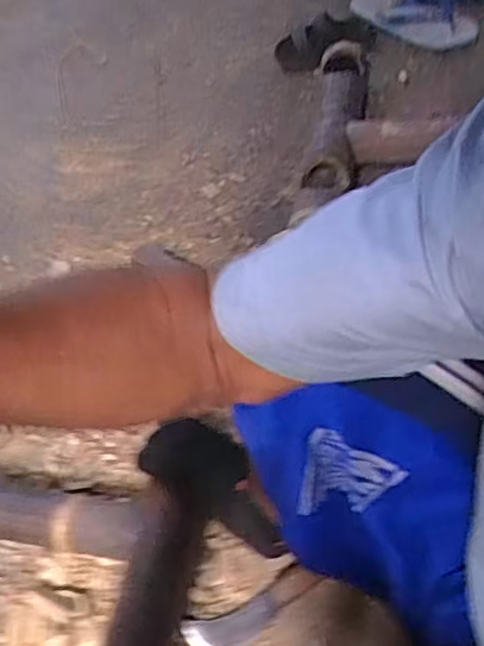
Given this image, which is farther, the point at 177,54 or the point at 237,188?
the point at 177,54

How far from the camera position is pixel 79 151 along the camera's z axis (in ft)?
4.141

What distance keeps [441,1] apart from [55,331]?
4.094ft

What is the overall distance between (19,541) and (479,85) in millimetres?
1104

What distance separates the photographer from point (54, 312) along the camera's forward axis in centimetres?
30.7

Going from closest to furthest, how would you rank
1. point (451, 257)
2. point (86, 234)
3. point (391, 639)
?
1. point (451, 257)
2. point (391, 639)
3. point (86, 234)

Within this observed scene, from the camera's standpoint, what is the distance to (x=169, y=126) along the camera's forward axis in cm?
127.7

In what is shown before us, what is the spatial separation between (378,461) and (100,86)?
3.940ft

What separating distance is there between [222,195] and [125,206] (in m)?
0.171

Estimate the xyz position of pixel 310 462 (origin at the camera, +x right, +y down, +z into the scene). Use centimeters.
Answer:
(4.4, 9.0, 43.5)

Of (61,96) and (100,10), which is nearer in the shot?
(61,96)

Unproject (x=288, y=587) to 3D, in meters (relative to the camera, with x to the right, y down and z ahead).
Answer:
(0.055, 0.312, 0.790)

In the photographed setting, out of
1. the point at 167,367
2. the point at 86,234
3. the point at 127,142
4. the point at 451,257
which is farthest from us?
the point at 127,142

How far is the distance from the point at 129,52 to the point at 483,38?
68.3 cm

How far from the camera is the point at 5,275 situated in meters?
1.123

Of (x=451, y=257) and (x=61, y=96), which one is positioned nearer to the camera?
(x=451, y=257)

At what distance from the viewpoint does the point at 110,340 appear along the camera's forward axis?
1.063 feet

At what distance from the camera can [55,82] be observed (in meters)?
1.378

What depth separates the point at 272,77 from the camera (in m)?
1.325

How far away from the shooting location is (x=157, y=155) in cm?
123.4

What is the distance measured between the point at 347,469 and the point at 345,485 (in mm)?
17

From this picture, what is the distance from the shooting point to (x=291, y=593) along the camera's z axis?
78.5cm

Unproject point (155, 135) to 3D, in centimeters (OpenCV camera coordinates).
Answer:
(-16.1, -34.5, 126.7)
